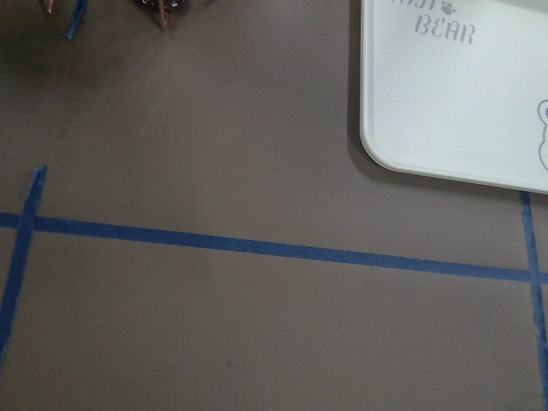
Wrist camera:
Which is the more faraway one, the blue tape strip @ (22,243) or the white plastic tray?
white plastic tray
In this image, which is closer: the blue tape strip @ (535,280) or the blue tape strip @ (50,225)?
blue tape strip @ (50,225)
